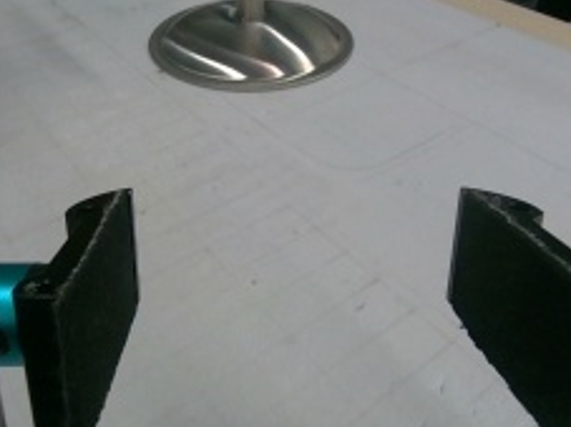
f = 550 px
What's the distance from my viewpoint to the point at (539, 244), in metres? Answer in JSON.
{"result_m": 0.082}

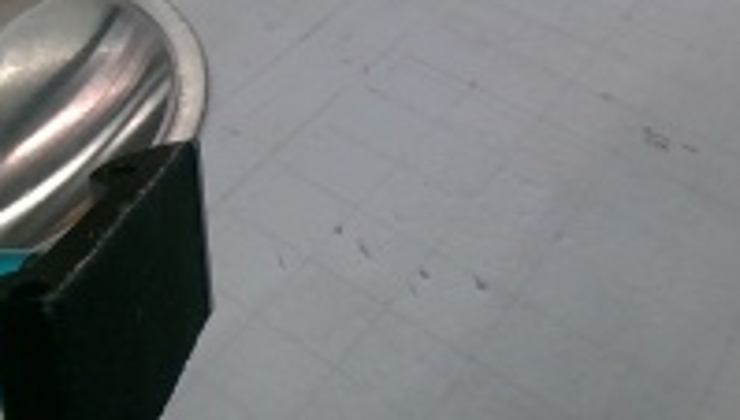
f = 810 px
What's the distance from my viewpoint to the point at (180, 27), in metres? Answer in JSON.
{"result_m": 0.262}

